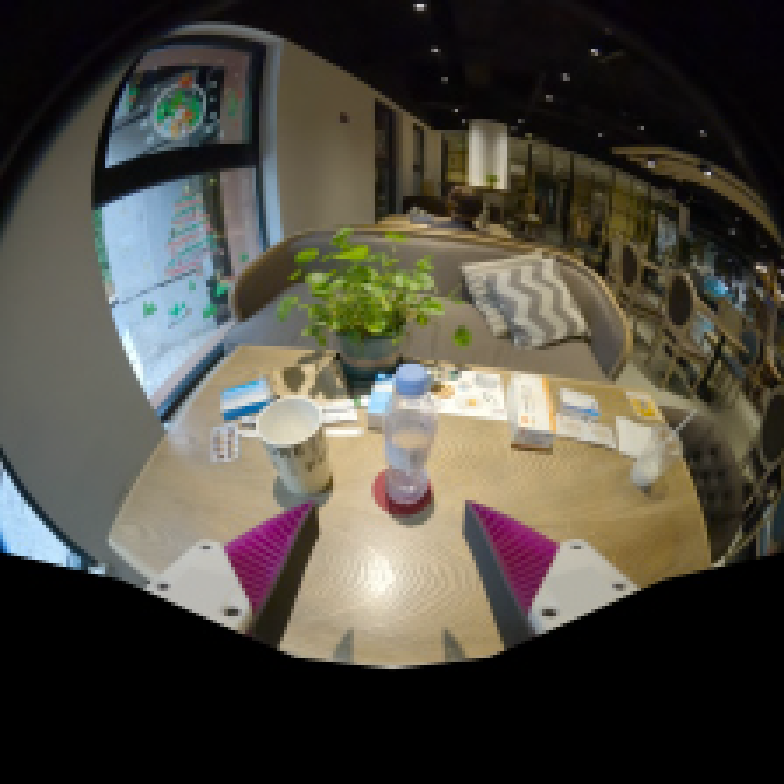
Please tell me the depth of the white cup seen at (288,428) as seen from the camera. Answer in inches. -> ~17in
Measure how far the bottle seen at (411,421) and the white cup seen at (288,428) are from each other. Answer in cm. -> ~20cm
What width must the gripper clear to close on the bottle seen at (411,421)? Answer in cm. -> ~5cm
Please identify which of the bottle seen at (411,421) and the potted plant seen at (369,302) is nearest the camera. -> The bottle
